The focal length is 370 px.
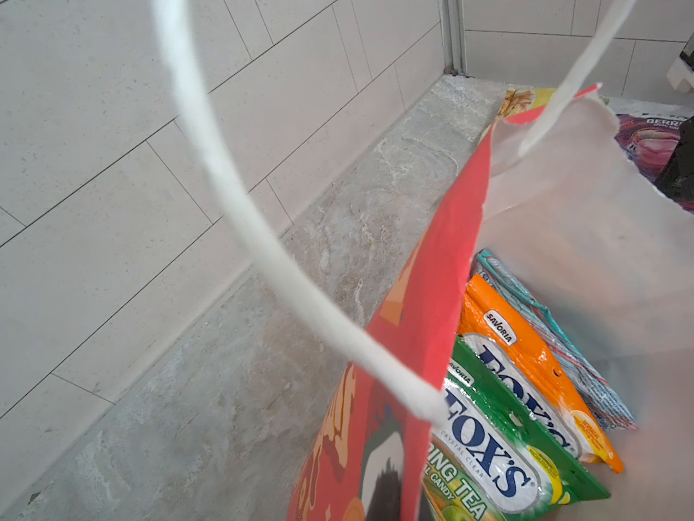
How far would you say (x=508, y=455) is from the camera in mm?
225

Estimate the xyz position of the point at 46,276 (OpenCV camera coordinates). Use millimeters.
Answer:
(-320, 17, 442)

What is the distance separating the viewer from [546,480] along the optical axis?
226 mm

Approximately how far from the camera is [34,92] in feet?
1.272

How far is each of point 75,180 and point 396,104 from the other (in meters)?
0.501

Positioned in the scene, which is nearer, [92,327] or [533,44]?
[92,327]

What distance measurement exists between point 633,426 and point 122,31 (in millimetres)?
580

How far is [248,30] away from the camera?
19.25 inches

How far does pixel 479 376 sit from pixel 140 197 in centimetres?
43.4

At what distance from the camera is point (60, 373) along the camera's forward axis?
0.482 metres

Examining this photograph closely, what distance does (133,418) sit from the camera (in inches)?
18.00

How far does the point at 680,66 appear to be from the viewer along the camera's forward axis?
33.6cm

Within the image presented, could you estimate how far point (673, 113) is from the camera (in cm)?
47.1

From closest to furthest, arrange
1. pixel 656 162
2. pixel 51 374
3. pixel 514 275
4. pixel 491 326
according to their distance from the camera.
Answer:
pixel 491 326, pixel 514 275, pixel 656 162, pixel 51 374

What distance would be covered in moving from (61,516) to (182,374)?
0.164 m

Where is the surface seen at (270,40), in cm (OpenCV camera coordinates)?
(-9.6, -26.8, 51.0)

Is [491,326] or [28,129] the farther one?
[28,129]
